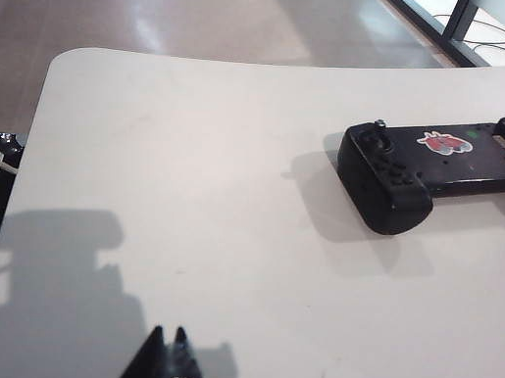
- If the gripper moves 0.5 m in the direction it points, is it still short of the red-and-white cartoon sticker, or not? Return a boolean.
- False
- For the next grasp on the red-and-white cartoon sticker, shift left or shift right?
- Right.
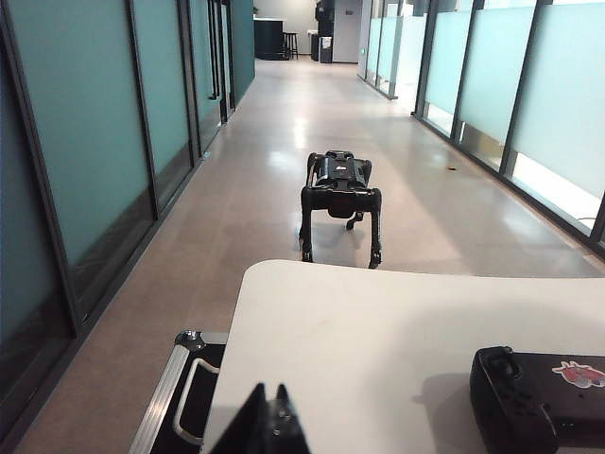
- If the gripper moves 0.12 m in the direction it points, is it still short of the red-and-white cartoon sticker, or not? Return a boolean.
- True
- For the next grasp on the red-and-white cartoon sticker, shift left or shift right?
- Right.
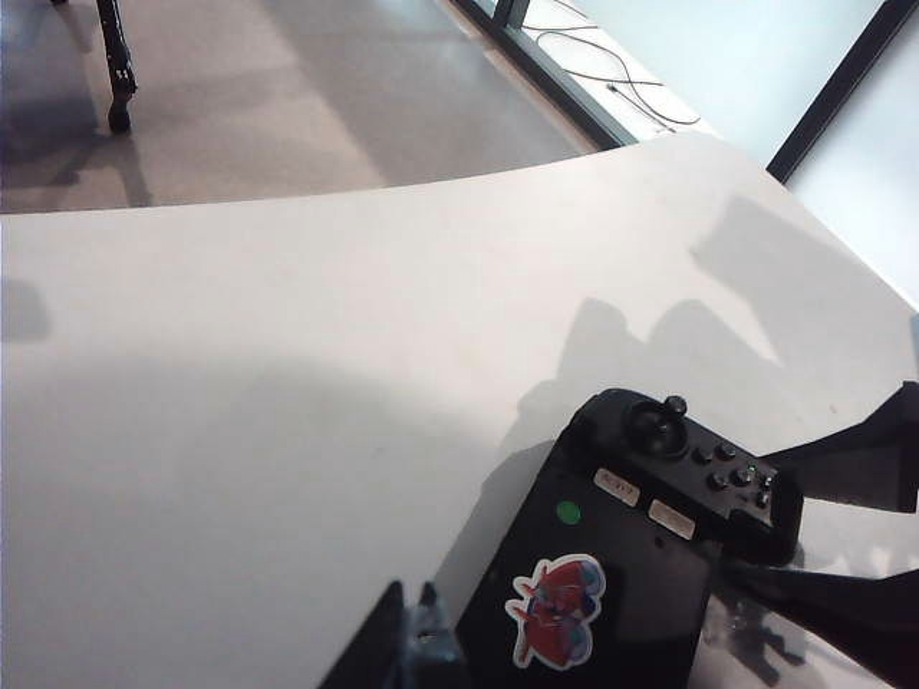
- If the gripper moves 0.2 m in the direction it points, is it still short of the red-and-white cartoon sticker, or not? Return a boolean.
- False
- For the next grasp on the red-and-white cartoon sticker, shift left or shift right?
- Right.
